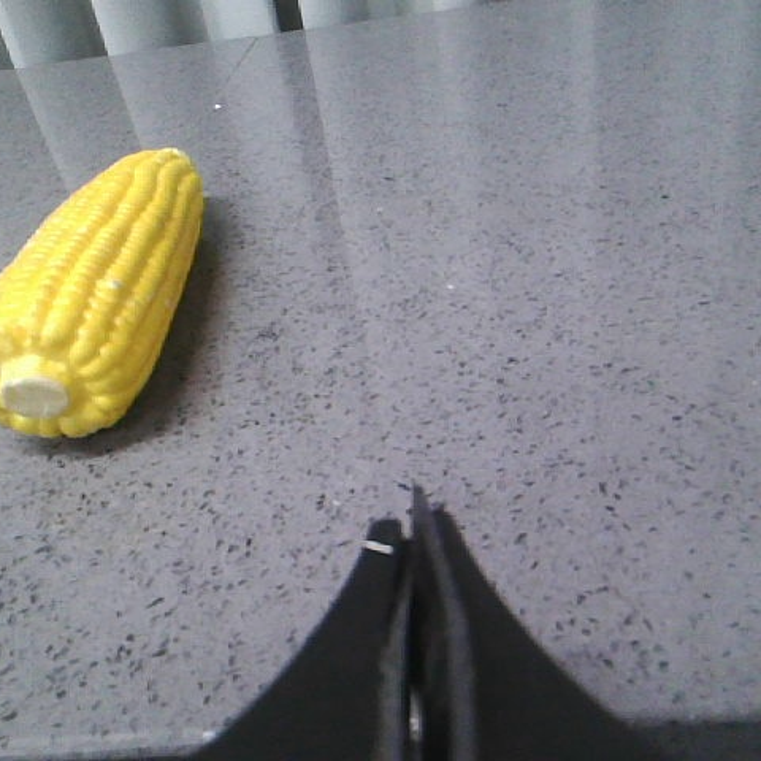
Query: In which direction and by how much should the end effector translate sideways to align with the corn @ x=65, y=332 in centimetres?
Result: 9.3 cm to the left
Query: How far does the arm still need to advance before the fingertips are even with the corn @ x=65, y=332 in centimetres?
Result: ~10.0 cm
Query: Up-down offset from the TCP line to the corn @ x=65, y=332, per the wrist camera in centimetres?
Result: 0.5 cm up
